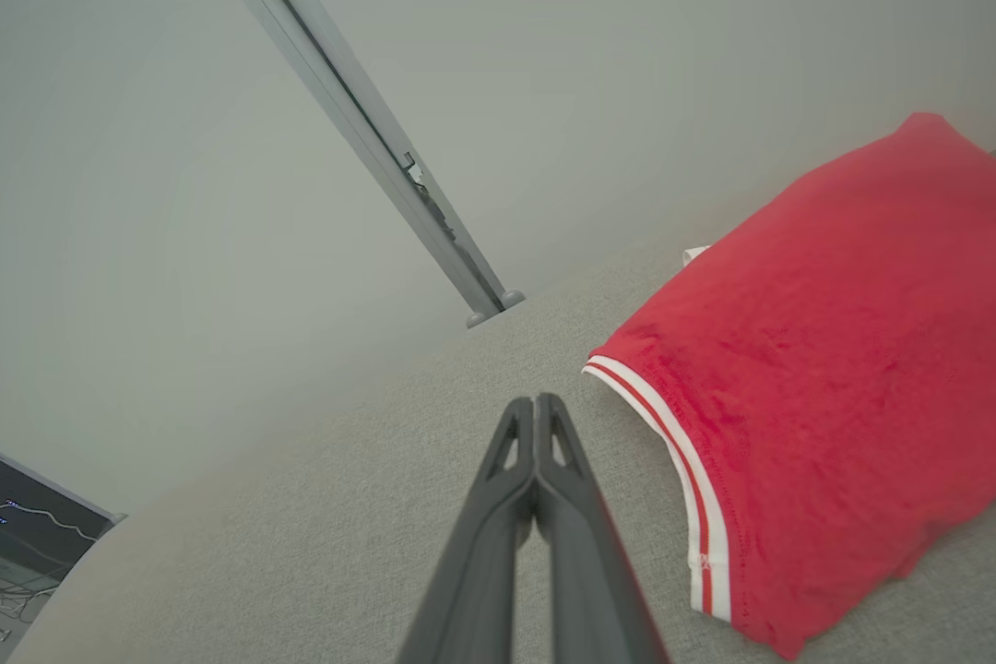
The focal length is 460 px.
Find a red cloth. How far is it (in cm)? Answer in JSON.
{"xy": [864, 367], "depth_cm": 17.5}
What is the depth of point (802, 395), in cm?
18.2
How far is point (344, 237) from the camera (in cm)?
69.2
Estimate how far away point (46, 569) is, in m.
1.120
